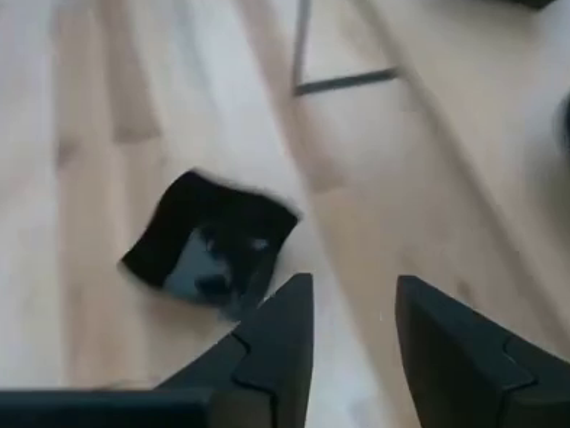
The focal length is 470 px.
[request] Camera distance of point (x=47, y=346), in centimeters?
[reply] 28.9 centimeters
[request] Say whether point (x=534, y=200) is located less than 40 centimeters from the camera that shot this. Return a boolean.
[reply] true
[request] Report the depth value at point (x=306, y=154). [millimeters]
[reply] 375 millimeters
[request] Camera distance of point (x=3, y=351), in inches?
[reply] 11.3 inches
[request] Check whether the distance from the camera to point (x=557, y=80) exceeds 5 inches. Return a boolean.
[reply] true
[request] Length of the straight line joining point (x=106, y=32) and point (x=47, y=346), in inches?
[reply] 11.5 inches
